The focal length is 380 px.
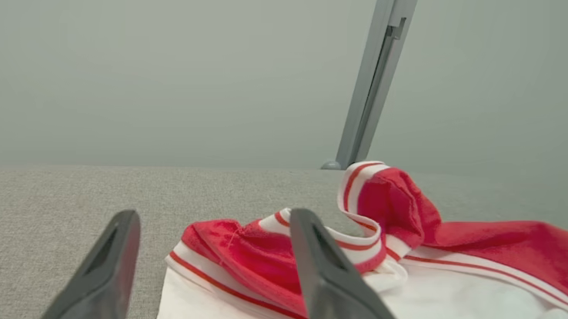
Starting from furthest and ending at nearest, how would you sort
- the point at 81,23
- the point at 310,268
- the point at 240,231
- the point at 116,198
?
1. the point at 81,23
2. the point at 116,198
3. the point at 240,231
4. the point at 310,268

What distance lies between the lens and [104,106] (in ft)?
2.019

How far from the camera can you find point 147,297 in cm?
21.3

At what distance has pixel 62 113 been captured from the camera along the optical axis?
0.603 m

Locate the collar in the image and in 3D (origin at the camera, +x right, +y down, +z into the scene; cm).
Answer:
(369, 207), at (5.4, 3.1, 25.1)

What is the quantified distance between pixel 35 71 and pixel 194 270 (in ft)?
1.726

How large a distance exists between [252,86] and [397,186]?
461mm

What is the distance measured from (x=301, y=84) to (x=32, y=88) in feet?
1.491

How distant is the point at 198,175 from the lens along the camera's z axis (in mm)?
382

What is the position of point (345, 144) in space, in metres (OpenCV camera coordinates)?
(0.116, -0.028, 0.758)

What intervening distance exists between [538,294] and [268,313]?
0.146 m

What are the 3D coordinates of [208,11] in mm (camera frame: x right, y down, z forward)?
(-119, -229, 593)

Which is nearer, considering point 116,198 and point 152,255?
point 152,255

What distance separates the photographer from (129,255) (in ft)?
0.283

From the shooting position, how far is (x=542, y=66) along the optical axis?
76.6 cm

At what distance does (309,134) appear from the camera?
0.727 metres

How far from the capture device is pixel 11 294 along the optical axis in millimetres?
197

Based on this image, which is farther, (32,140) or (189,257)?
(32,140)
